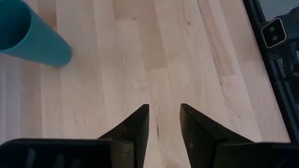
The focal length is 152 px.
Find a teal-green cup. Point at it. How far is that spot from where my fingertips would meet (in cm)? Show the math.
Where the fingertips would meet: at (164, 112), depth ≈ 11.0 cm
Teal-green cup: at (28, 39), depth ≈ 21.5 cm
Forward = object depth − fingertip depth = 21.5 − 11.0 = 10.5 cm
Right of the fingertips ≈ -18.6 cm
Down from the fingertips ≈ -8.6 cm
Total distance = √(forward² + right² + down²) = √(10.5² + (-18.6)² + (-8.6)²) = 23.0 cm
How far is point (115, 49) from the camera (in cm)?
33.0
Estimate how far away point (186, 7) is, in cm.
33.4
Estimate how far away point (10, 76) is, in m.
0.341
